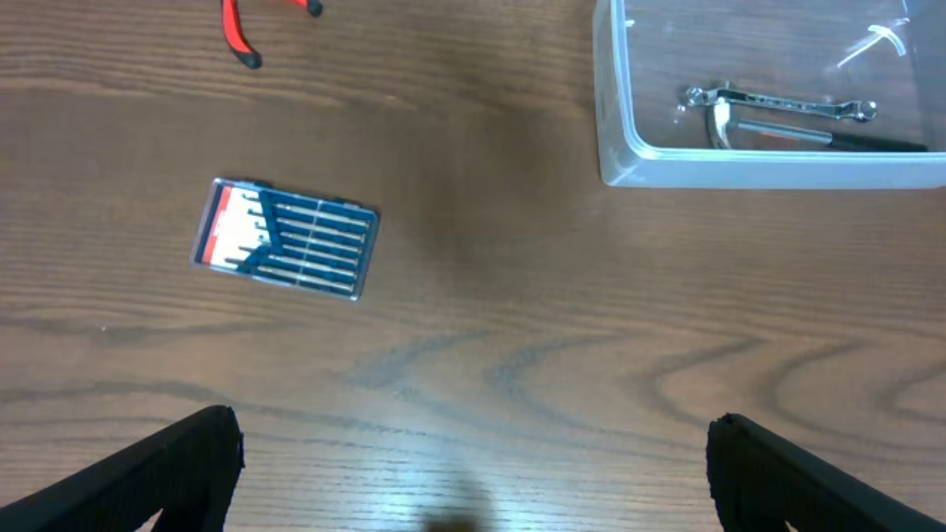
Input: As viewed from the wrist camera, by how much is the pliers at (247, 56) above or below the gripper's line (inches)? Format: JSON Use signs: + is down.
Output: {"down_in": -2.1}
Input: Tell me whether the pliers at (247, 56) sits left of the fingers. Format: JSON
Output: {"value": true}
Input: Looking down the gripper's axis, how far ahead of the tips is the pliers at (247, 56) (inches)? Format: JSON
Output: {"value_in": 14.1}
